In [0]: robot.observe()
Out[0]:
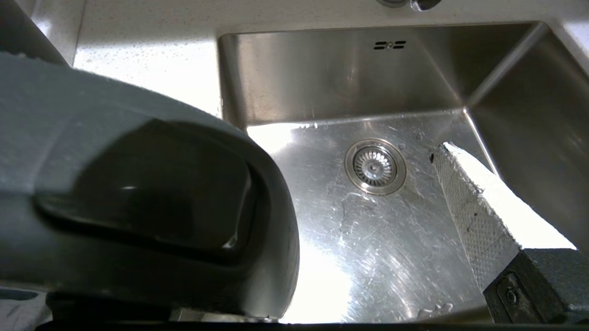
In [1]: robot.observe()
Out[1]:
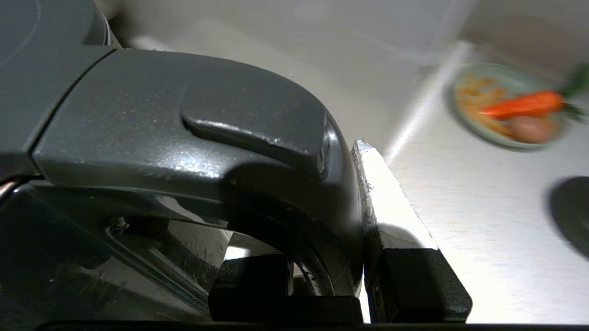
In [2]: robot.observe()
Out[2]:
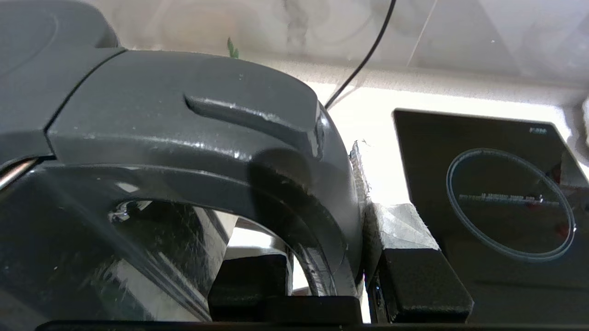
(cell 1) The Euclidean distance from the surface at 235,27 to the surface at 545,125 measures 22 in.
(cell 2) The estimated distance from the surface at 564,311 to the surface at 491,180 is 8 in.
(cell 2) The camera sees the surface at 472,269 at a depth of 15 in.
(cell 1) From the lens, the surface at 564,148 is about 20 in away.
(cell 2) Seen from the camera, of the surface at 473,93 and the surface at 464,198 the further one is the surface at 473,93.
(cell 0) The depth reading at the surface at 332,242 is 19 in.
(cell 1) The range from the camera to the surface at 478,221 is 16 in.
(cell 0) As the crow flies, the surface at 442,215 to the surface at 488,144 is 7 in.
